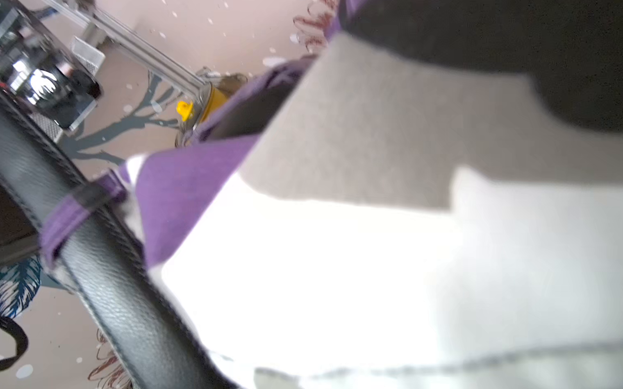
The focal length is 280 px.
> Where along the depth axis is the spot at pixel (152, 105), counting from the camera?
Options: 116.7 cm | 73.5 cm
73.5 cm
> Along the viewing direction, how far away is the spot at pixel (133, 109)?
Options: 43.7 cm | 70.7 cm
70.7 cm
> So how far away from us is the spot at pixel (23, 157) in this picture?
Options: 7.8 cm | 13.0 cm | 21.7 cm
13.0 cm
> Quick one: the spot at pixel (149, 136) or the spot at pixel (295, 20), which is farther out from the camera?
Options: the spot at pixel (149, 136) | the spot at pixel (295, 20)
the spot at pixel (149, 136)
